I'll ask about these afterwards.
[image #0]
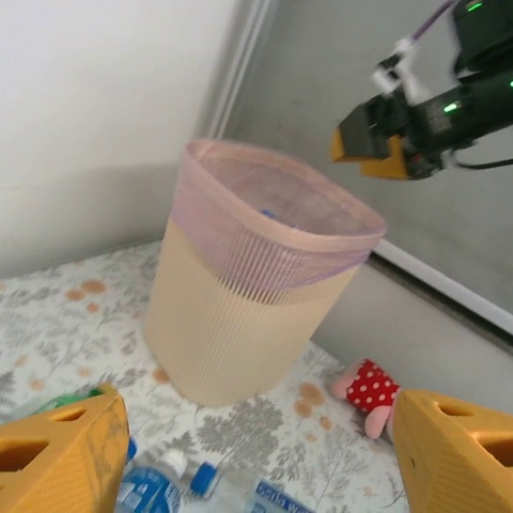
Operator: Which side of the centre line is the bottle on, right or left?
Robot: left
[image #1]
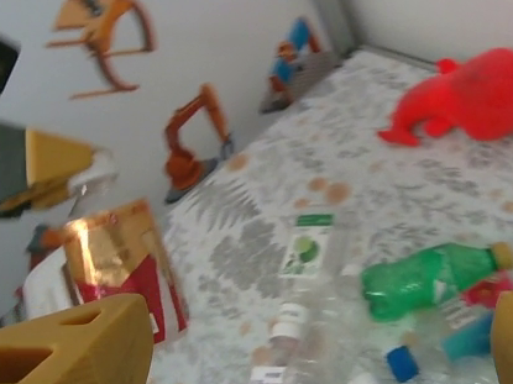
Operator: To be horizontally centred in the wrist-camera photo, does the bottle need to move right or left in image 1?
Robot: left
